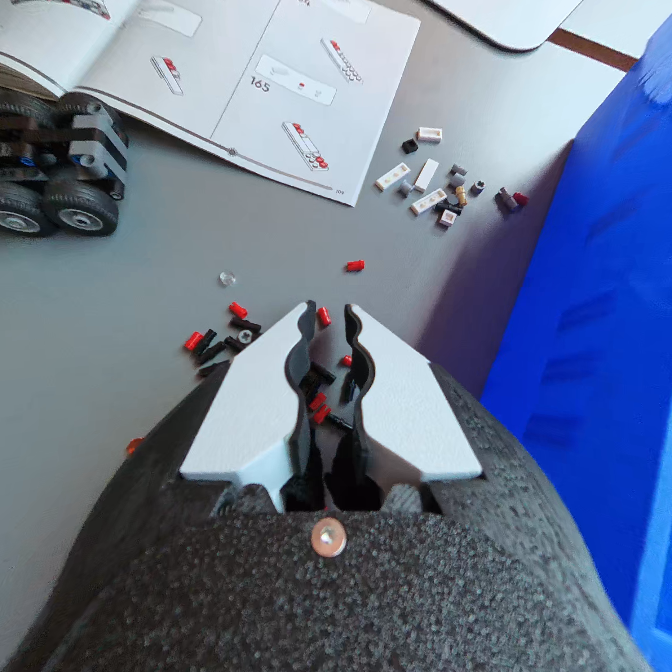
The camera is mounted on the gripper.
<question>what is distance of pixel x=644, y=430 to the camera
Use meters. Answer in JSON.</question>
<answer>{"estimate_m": 0.067}</answer>
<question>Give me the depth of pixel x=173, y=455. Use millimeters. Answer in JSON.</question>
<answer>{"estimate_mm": 66}</answer>
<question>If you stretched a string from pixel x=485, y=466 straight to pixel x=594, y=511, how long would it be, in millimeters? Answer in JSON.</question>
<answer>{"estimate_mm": 30}</answer>
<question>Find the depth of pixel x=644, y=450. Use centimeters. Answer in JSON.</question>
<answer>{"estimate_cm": 6.4}</answer>
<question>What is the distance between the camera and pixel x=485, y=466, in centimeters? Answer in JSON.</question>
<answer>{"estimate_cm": 6.5}</answer>
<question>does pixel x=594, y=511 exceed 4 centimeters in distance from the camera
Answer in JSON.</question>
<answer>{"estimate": true}</answer>
